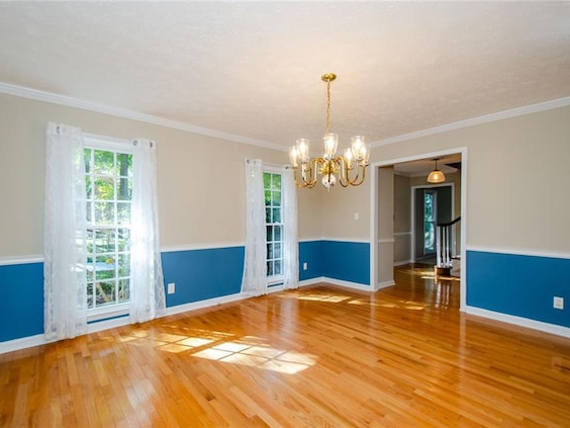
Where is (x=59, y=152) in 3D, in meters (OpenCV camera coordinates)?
(-2.38, -0.65, 3.03)

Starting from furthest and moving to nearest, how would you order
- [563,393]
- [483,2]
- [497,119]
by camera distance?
[497,119] > [563,393] > [483,2]

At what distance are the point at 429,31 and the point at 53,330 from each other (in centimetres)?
432

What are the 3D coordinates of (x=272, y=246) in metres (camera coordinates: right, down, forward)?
(-0.23, 0.58, 5.21)

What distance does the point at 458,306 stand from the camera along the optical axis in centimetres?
433

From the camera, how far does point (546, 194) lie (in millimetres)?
3462

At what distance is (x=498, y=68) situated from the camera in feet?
8.45

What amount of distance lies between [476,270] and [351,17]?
361 cm

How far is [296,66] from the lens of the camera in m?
2.49

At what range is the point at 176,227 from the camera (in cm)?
398

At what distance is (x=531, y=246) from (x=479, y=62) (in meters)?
2.38

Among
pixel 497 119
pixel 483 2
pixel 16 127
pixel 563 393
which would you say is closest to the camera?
pixel 483 2

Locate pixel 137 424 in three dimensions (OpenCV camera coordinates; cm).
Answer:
(-94, 134, 184)

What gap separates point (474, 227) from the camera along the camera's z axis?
4.02 meters

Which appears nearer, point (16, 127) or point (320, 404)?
point (320, 404)

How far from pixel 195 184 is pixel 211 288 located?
155 centimetres

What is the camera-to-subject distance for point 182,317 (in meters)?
3.83

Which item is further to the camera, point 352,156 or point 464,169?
point 464,169

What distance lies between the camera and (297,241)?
533 centimetres

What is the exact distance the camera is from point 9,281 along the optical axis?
2.82 metres

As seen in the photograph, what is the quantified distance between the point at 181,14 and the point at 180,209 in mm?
2604

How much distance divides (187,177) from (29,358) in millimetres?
2537

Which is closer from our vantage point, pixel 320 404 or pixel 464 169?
pixel 320 404
